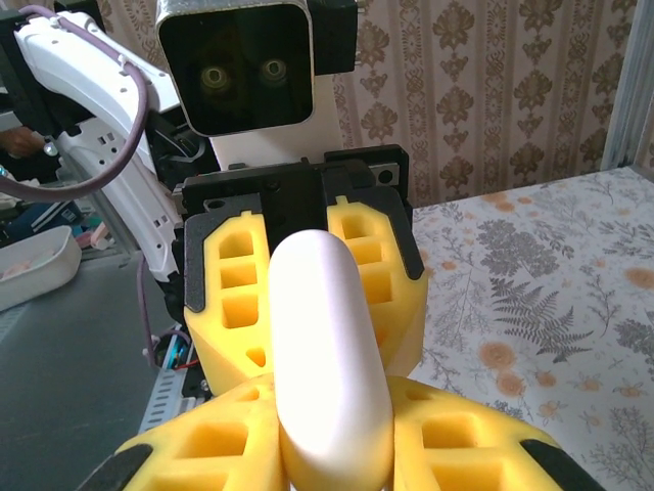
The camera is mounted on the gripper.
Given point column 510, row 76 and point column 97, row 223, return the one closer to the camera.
Point column 510, row 76.
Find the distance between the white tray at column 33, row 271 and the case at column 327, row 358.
88.9 cm.
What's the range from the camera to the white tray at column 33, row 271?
75.5 cm.
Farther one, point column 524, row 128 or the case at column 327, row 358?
Point column 524, row 128.
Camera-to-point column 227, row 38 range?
11.2 cm.
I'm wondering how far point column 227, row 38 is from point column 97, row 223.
101.0 cm.
